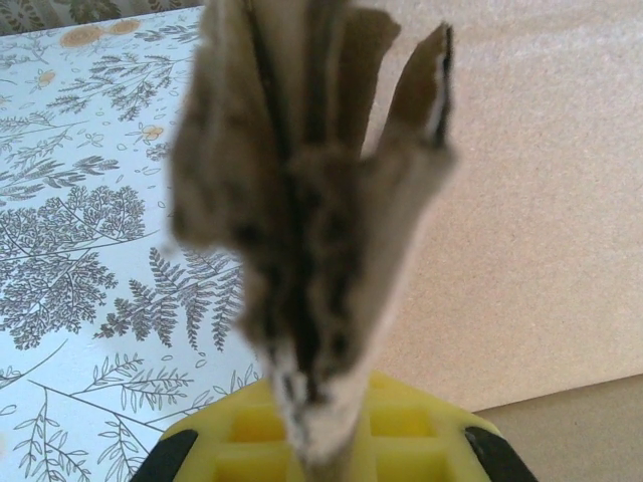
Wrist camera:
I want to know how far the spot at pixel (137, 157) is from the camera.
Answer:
That's 26 centimetres.
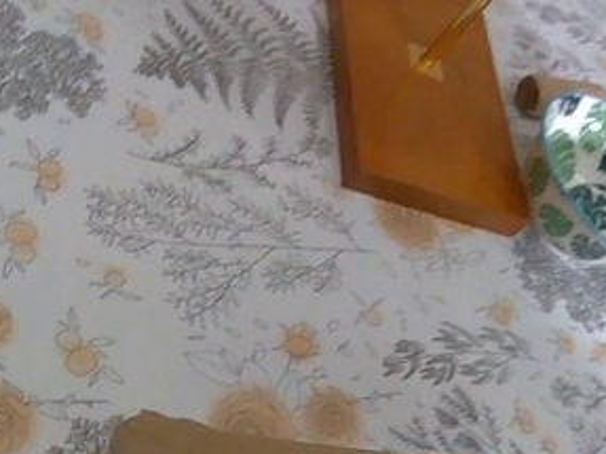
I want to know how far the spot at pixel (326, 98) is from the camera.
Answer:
That's 48 centimetres.
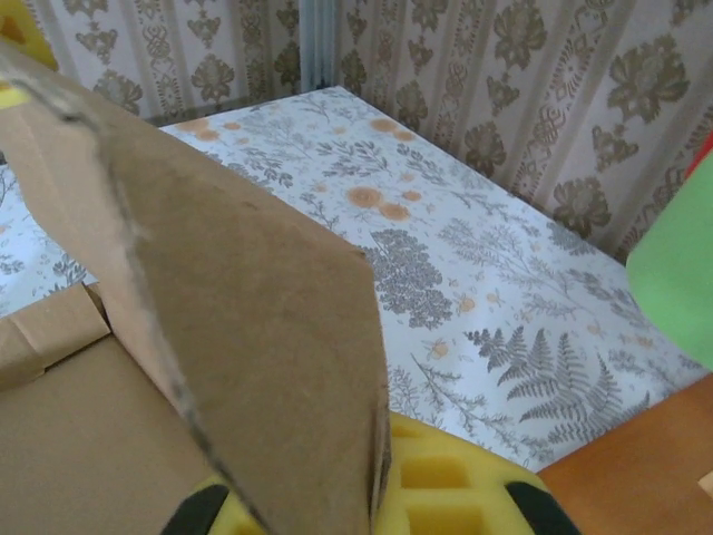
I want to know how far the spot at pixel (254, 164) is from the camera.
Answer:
That's 53 centimetres.
